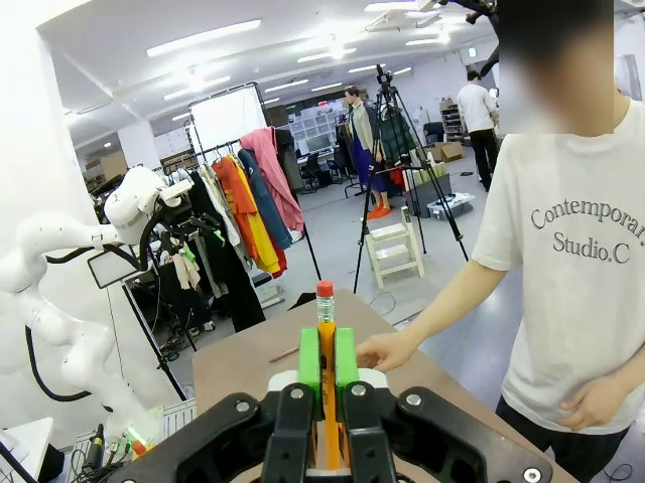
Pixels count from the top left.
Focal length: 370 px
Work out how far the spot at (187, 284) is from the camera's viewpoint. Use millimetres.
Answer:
Maybe 2155 millimetres.
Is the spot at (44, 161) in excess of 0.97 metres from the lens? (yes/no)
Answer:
Yes.
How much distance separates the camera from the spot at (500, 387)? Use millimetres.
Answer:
Close to 1758 millimetres.
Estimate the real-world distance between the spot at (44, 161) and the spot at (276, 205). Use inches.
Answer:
That's roughly 55 inches.
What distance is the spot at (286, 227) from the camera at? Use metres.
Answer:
It's 2.36 metres away.
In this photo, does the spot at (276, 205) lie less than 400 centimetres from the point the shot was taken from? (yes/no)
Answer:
Yes.
